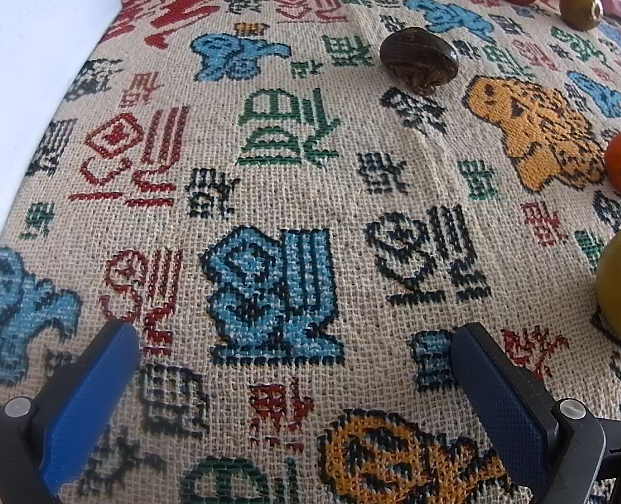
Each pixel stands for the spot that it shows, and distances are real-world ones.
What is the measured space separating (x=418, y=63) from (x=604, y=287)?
0.440 feet

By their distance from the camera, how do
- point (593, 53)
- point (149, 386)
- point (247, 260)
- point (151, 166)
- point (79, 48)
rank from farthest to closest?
point (593, 53)
point (79, 48)
point (151, 166)
point (247, 260)
point (149, 386)

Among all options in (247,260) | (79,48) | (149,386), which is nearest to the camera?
(149,386)

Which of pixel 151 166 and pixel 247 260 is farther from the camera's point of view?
pixel 151 166

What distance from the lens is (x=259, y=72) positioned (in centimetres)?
19.1

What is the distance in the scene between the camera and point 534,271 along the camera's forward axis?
0.436 feet

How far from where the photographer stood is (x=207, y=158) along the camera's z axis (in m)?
0.16

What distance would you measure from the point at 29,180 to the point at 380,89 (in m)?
0.18

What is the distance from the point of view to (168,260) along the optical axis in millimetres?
130

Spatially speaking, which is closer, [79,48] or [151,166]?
[151,166]

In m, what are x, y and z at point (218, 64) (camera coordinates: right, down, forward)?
(-0.051, -0.105, 0.196)

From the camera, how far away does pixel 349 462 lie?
0.10 meters

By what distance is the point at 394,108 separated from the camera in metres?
0.18

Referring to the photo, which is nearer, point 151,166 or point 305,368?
point 305,368

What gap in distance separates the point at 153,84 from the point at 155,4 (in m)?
0.13

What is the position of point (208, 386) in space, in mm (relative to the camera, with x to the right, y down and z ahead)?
(-30, 40, 108)

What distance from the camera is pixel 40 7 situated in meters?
0.13

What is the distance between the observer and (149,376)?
108 millimetres

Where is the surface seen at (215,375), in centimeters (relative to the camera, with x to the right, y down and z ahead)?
(-2.8, 3.7, 11.0)

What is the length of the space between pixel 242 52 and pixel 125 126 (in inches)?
3.26

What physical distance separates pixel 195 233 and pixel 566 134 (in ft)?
0.66

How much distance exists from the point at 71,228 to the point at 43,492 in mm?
115

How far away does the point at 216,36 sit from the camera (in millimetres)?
212
